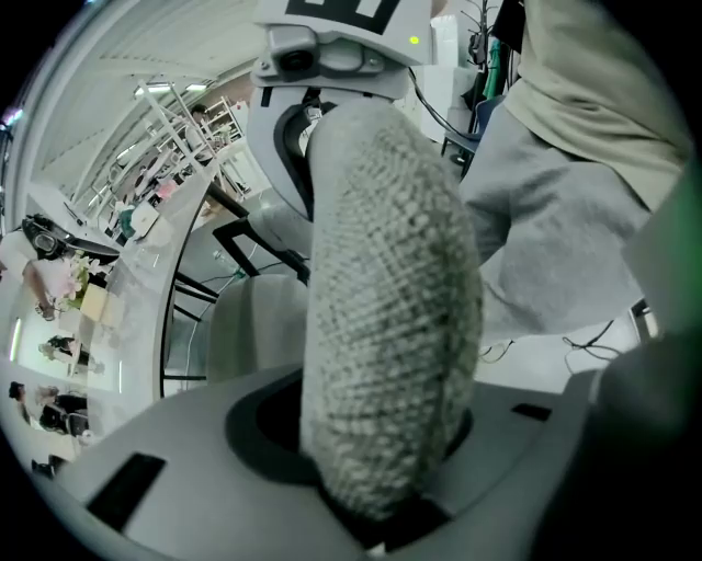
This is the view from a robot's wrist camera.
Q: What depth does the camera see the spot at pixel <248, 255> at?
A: 116.2 cm
